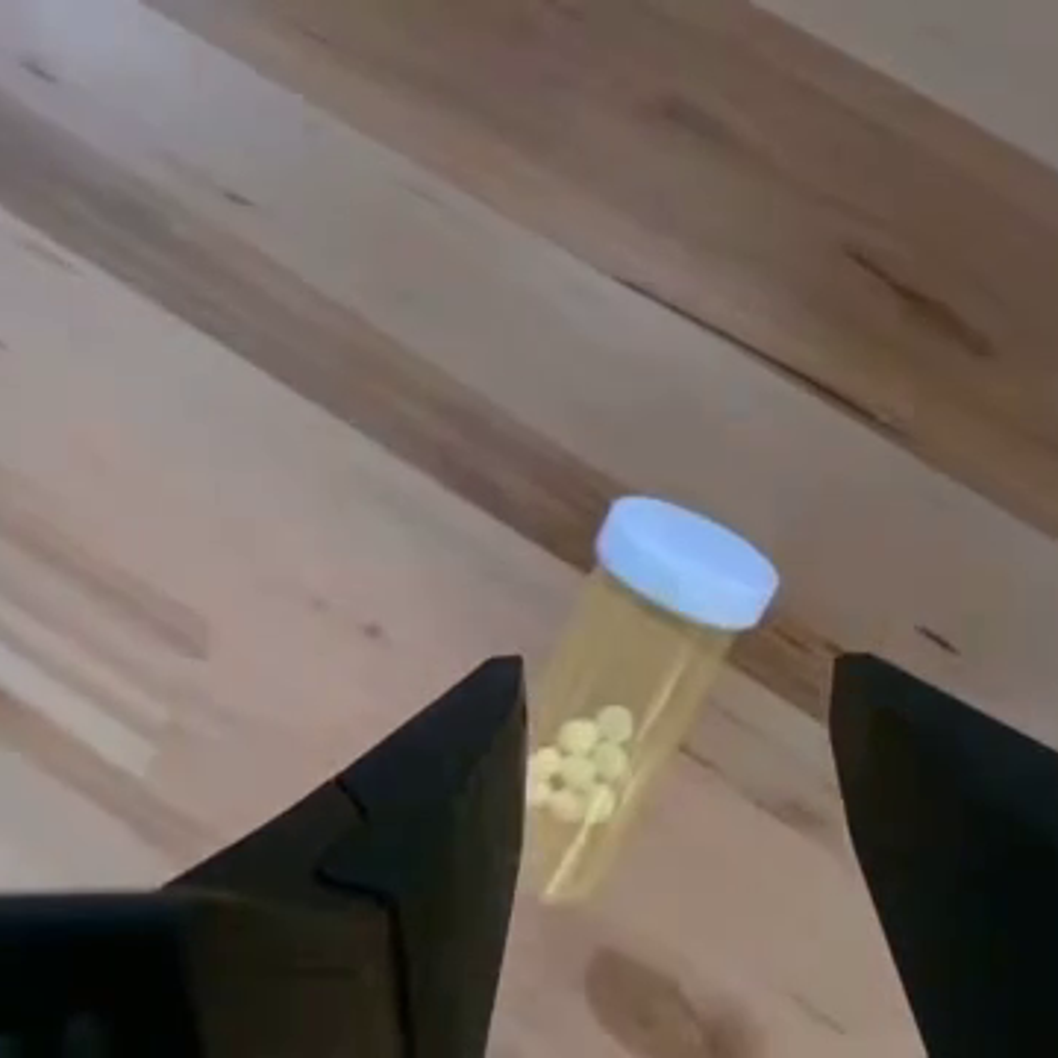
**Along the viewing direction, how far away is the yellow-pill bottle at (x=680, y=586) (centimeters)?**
approx. 14.2cm

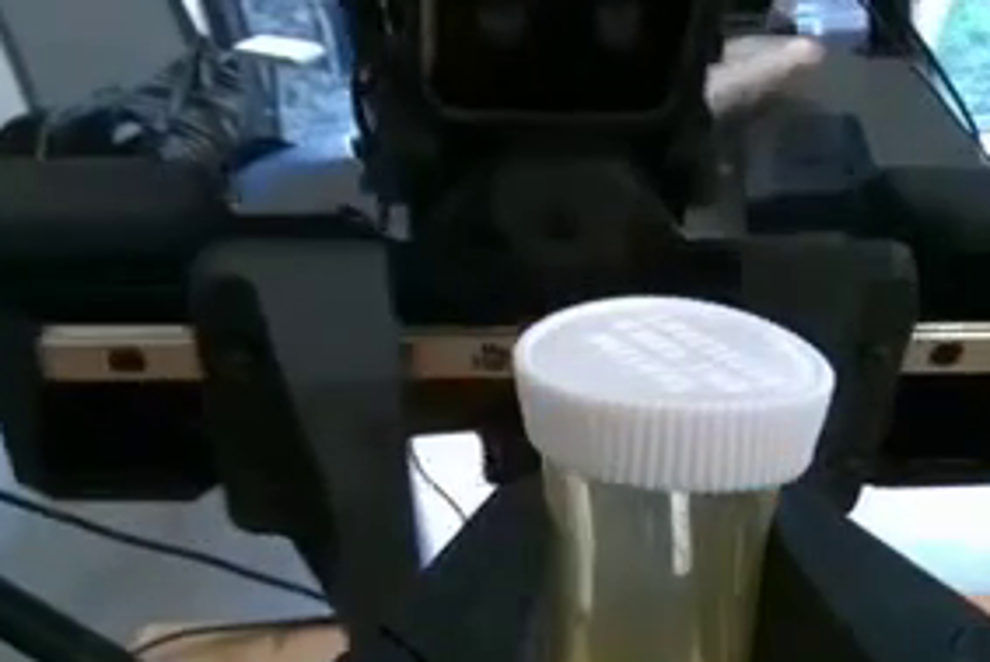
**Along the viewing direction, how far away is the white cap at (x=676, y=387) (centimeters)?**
approx. 9.0cm

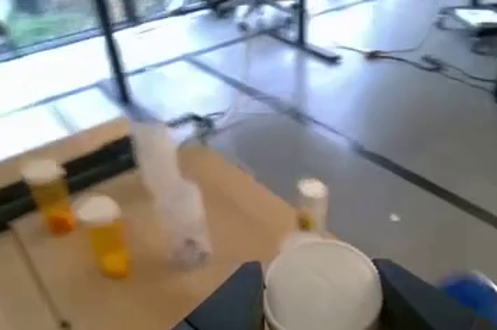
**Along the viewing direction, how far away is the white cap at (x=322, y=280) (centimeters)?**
approx. 9.5cm

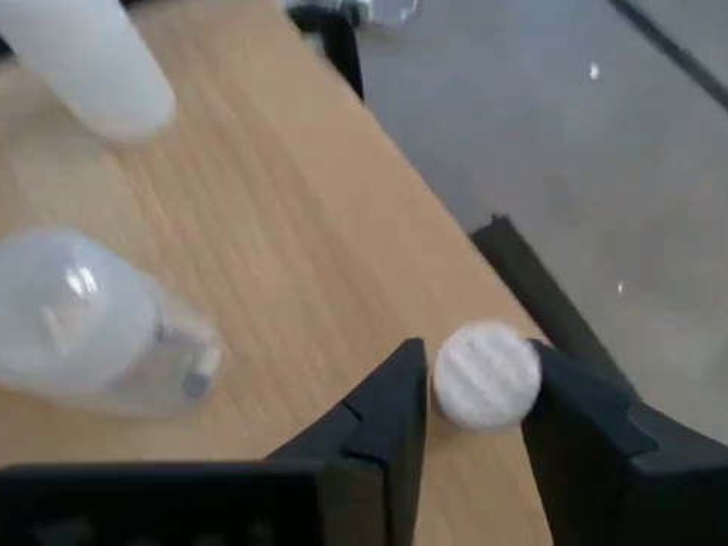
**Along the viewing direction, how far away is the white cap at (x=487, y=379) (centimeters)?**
approx. 8.4cm

